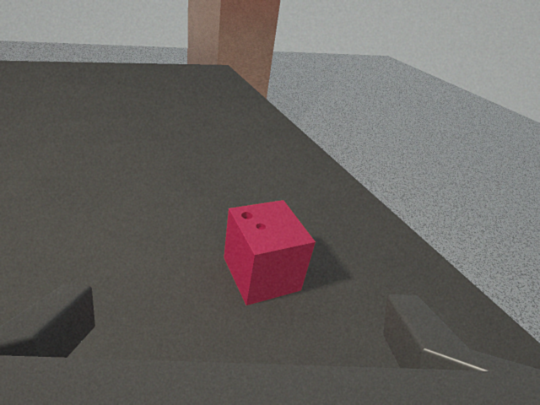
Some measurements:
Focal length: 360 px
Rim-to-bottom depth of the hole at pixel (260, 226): 0.4 cm
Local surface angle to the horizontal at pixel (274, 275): 90°
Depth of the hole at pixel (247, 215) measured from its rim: 0.7 cm
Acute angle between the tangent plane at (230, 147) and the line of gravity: 90°
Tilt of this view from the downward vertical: 55°
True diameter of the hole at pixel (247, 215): 1.0 cm
